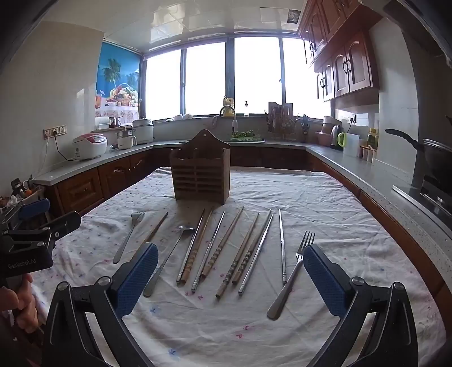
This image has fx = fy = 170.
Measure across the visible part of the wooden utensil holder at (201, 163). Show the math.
Real span: about 19.0 cm
Opposite edges: (199, 199), (200, 130)
Span in the image = sqrt((200 - 199)^2 + (199 - 130)^2) = 69 px
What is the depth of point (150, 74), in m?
1.98
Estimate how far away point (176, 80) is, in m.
1.98
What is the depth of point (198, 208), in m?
0.42
